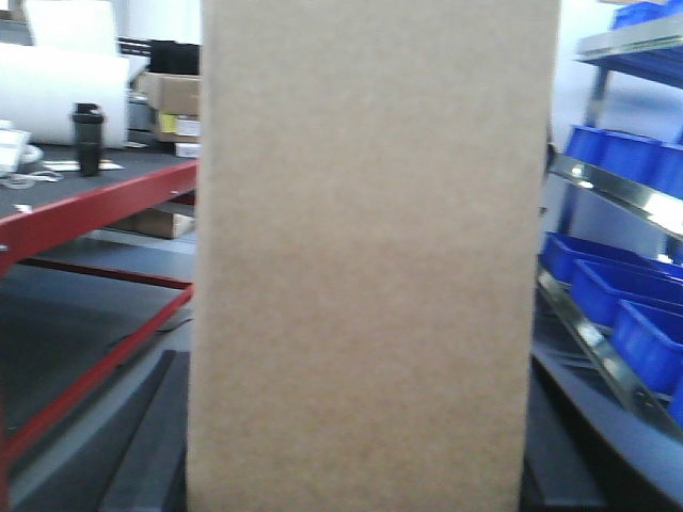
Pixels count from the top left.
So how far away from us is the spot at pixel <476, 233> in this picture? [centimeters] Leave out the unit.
7.8
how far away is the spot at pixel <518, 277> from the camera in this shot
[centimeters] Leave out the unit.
7.9
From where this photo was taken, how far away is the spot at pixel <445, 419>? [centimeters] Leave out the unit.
8.0
